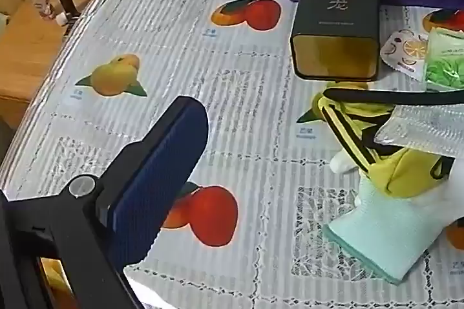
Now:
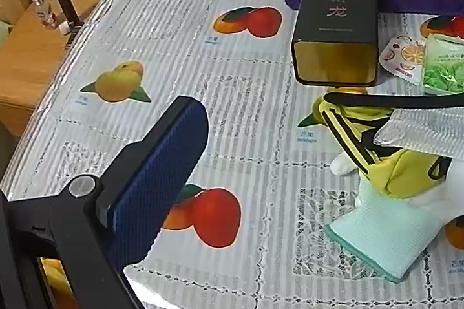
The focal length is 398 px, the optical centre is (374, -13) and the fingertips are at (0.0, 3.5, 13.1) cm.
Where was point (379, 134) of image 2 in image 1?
[381, 132]
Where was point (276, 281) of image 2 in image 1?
[273, 282]
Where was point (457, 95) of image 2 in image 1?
[460, 92]
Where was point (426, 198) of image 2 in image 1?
[428, 198]
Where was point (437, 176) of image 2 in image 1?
[439, 176]
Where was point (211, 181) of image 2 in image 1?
[208, 178]
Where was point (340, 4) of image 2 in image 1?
out of view
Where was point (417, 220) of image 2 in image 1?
[418, 221]
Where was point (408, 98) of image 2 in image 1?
[409, 94]
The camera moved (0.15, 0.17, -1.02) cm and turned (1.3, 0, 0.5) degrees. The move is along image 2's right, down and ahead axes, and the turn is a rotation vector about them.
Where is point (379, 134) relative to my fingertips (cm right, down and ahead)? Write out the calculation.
In image 1: (381, 132)
Lens distortion: small
Without the rotation = (381, 132) rotated by (-1.3, 0, -0.5) degrees = (382, 142)
Disparity in y = 142 − 134 = 8 px, too small to triangulate
Depth ≈ 27.7 cm
Right of the camera ≈ 0.4 cm
Down from the camera ≈ 10.8 cm
Offset = (right, down, depth) − fingertips = (0.4, 10.8, 27.7) − (0.0, 3.5, 13.1) = (0.4, 7.3, 14.6) cm
Between the fingers? no
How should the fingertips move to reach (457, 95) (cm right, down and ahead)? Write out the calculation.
In image 1: (460, 92)
Lens distortion: small
Without the rotation = (460, 92) rotated by (-1.3, 0, -0.5) degrees = (461, 101)
Disparity in y = 101 − 95 = 6 px, too small to triangulate
Depth ≈ 35.5 cm
Right of the camera ≈ 7.7 cm
Down from the camera ≈ 10.1 cm
Offset = (right, down, depth) − fingertips = (7.7, 10.1, 35.5) − (0.0, 3.5, 13.1) = (7.7, 6.6, 22.4) cm
Between the fingers? no
